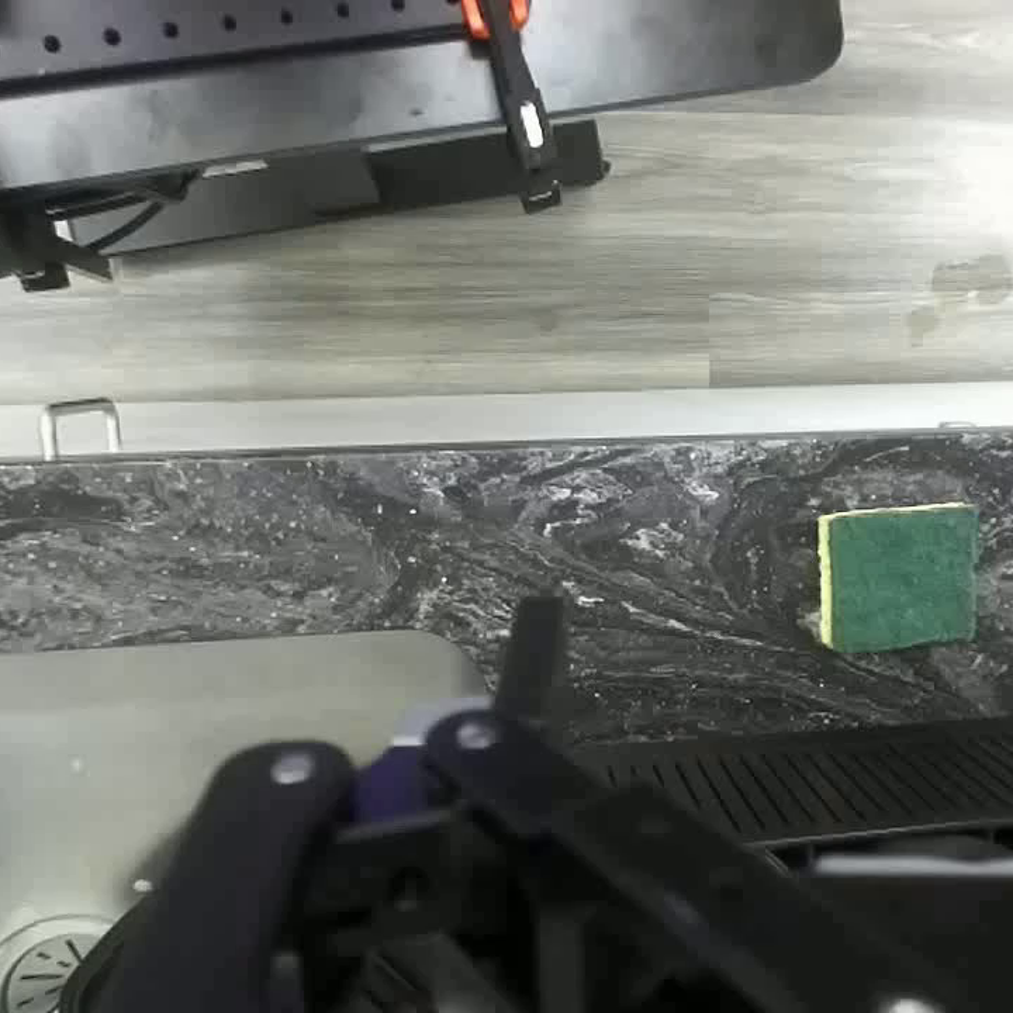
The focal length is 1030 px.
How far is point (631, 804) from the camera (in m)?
0.10
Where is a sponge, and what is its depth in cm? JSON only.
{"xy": [901, 577], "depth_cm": 53.7}
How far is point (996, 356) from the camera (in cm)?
152.6
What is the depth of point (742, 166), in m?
1.40
